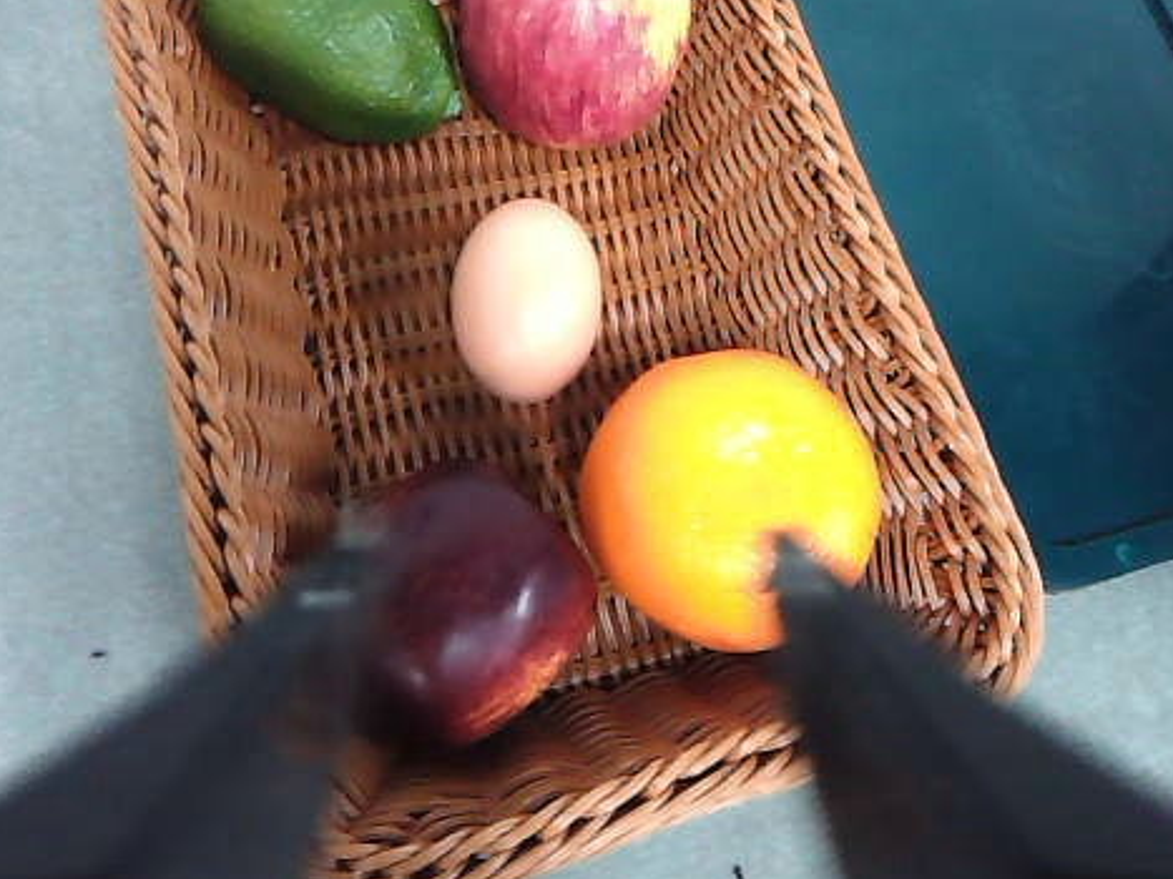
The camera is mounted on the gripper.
If the photo is rotated 180 degrees, on which side of the small egg near (526, 290) does the green avocado-like fruit near (325, 33) appear, left or right?

right

Would moving the green avocado-like fruit near (325, 33) leftward in the camera view bring it horizontally closer to the orange near (727, 453)?

no

When handing tools across in bottom-to-top image order, which of the small egg near (526, 290) or the green avocado-like fruit near (325, 33) passes over first?

the small egg

Which piece, right or left, would the small egg near (526, 290) land in if the picture were sliced top to bottom at a point between the small egg near (526, 290) and the orange near (727, 453)?

left

In a coordinate system for this image where y increases upward, would the green avocado-like fruit near (325, 33) get a lower y value than the orange near (727, 453)?

no

